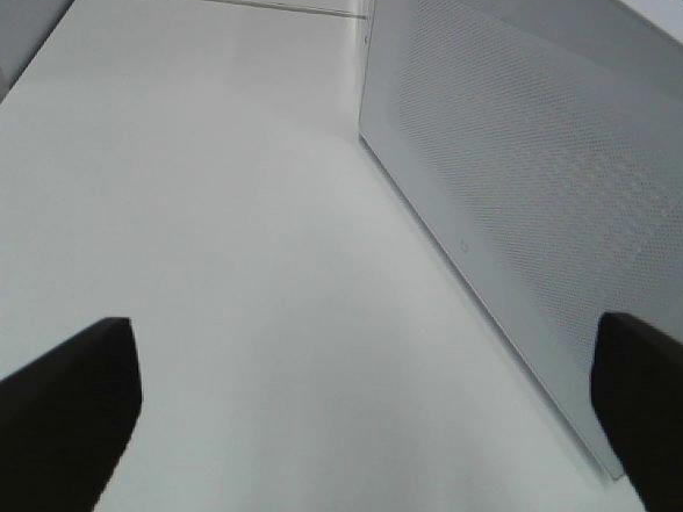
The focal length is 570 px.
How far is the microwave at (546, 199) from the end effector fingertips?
Around 0.235 m to the microwave at (546, 199).
